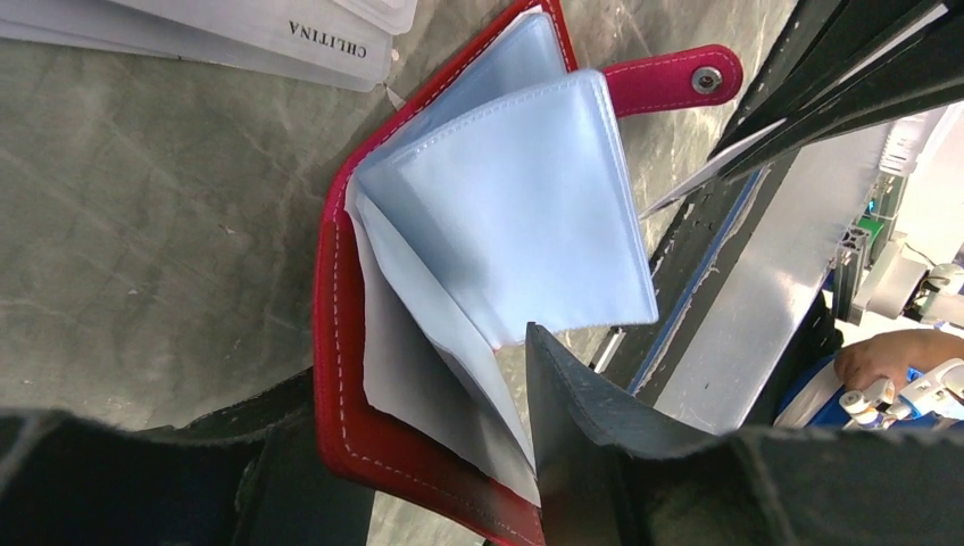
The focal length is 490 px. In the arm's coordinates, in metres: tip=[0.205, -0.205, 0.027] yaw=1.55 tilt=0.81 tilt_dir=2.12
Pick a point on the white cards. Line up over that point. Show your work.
White cards: at (227, 29)
Spot straight below the gripper: (460, 333)
Error right in the image ≈ -0.045 m
Error up in the image ≈ 0.083 m
Image right, in the arm's axes = (cos(yaw), sin(yaw)) = (cos(1.55), sin(1.55)) = (0.021, 1.000)
Image up, in the arm's axes = (-sin(yaw), cos(yaw)) = (-1.000, 0.021)
Move = error right × image right + error up × image up = -0.045 × (0.021, 1.000) + 0.083 × (-1.000, 0.021) = (-0.084, -0.043) m
Target = tip + move = (0.205, -0.205) + (-0.084, -0.043) = (0.121, -0.248) m
Length of the move = √((-0.084)² + (-0.043)²) = 0.094 m
Already lined up (within 0.02 m)? 0.094 ≥ 0.02, so no
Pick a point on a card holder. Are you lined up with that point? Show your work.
Card holder: at (338, 341)
Spot straight below the gripper: (460, 333)
Error right in the image ≈ -0.046 m
Error up in the image ≈ 0.029 m
Image right, in the arm's axes = (cos(yaw), sin(yaw)) = (cos(1.55), sin(1.55)) = (0.021, 1.000)
Image up, in the arm's axes = (-sin(yaw), cos(yaw)) = (-1.000, 0.021)
Move = error right × image right + error up × image up = -0.046 × (0.021, 1.000) + 0.029 × (-1.000, 0.021) = (-0.030, -0.045) m
Target = tip + move = (0.205, -0.205) + (-0.030, -0.045) = (0.175, -0.250) m
Length of the move = √((-0.030)² + (-0.045)²) = 0.054 m
Lined up (within 0.02 m)? 0.054 ≥ 0.02, so no
